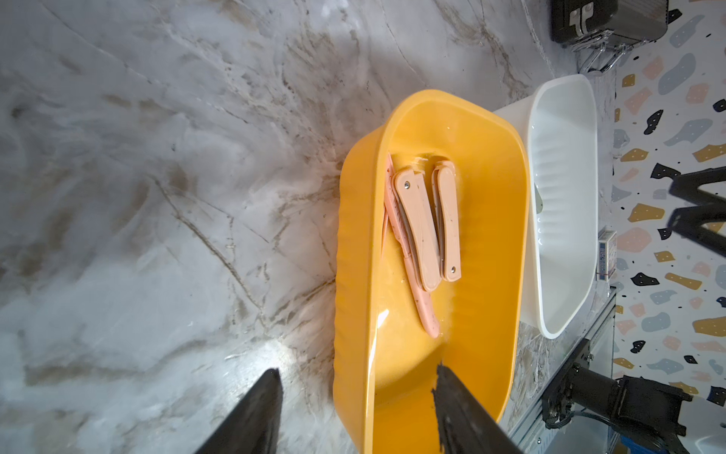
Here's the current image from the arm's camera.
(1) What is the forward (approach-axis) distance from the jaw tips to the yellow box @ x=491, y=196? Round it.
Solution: 16 centimetres more.
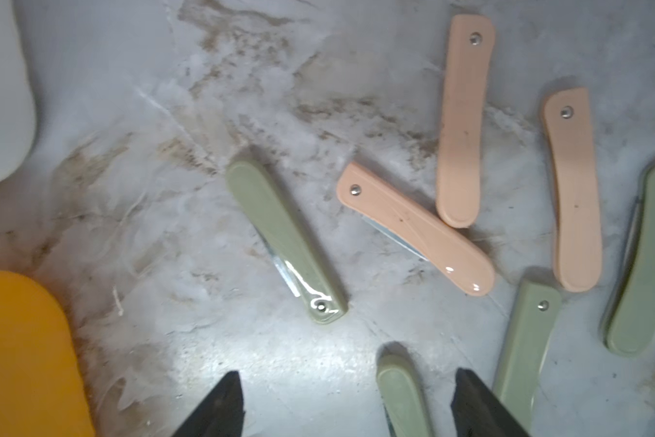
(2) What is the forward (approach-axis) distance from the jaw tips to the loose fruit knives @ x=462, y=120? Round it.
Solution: 10 centimetres more.
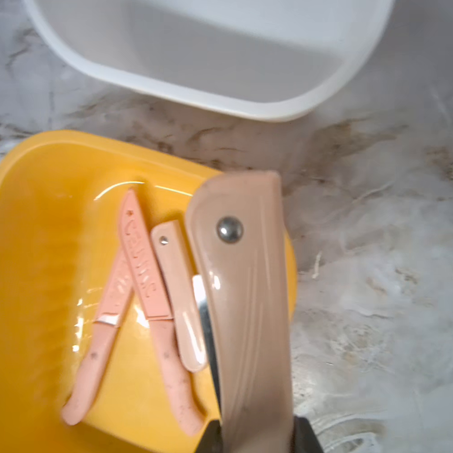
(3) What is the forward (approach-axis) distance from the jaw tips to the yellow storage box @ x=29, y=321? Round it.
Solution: 10 centimetres more.
